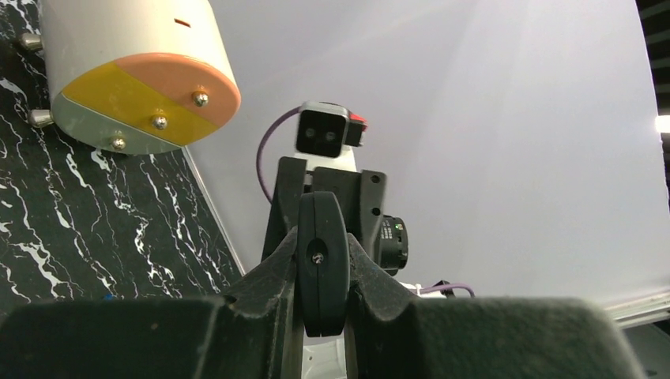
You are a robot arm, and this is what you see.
From this vantage point, how far off is the spot at x=325, y=263? Answer: 9.1 cm
Tell me how far it is between the spot at x=159, y=156 and the spot at x=35, y=230. Answer: 30.0 cm
Measure how much further back the spot at x=159, y=156 is relative to the spot at x=35, y=230. Answer: 27.5 cm
The spot at x=325, y=263 and the spot at x=94, y=194: distance? Answer: 54.3 cm
Is the gap between the camera and the spot at x=653, y=316 smaller than 30 cm? Answer: No
The spot at x=94, y=194 vs the spot at x=347, y=88, which is nearer the lens? Answer: The spot at x=94, y=194
How far is it from the spot at x=653, y=316 over to the spot at x=347, y=88? Answer: 83.1 cm
What depth does the camera see the spot at x=652, y=248 at? Answer: 72.3 cm
